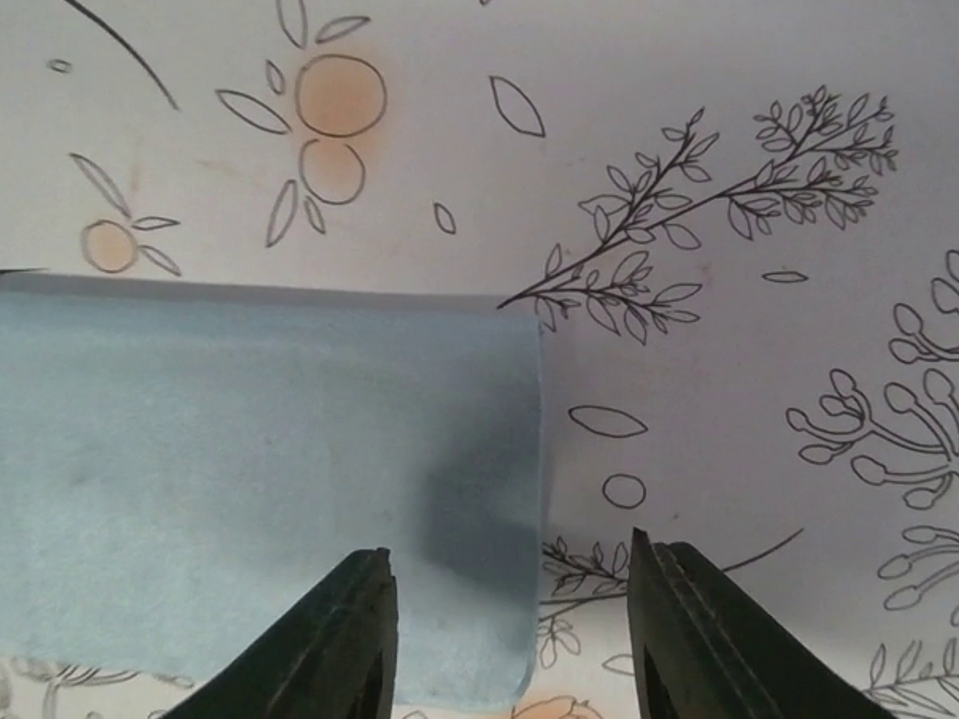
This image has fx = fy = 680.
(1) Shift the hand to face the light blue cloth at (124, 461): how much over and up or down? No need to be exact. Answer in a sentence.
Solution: To point right at the light blue cloth at (124, 461), I need to shift 7 cm to the left and 1 cm up.
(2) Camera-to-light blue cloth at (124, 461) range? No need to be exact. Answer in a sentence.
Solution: In camera coordinates, the light blue cloth at (124, 461) has a depth of 11 cm.
